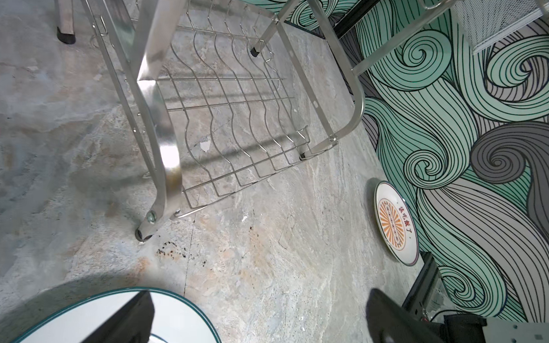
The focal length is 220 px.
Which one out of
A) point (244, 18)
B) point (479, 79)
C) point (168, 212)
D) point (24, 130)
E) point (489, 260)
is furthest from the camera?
point (489, 260)

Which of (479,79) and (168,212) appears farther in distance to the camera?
(479,79)

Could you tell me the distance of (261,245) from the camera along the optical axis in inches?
12.53

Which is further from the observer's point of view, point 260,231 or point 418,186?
point 418,186

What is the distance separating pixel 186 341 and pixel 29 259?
0.154m

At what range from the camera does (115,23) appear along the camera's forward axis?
0.396 ft

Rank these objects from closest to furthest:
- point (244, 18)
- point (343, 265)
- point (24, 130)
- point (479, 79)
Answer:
point (24, 130) < point (343, 265) < point (244, 18) < point (479, 79)

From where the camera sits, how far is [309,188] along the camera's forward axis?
1.419 ft

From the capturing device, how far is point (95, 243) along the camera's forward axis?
0.197 metres

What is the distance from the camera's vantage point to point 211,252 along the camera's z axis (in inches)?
10.54

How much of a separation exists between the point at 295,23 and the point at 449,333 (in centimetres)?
76.2

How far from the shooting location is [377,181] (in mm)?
637

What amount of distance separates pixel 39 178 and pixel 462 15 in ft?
2.556

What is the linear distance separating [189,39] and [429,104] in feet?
2.144

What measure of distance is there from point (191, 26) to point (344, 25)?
1.919ft

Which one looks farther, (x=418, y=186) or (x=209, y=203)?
(x=418, y=186)

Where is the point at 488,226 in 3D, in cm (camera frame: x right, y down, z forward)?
(55.6, 13.4, 61.7)

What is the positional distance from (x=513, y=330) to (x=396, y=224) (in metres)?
0.298

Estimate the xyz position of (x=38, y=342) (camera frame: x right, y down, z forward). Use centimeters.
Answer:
(-17.4, 11.8, 15.1)

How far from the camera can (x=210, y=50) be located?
1.244 feet

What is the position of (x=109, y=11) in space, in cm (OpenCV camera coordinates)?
(-9.5, -8.6, 12.1)

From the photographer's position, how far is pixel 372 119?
765 millimetres

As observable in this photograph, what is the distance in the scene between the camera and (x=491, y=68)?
0.568m
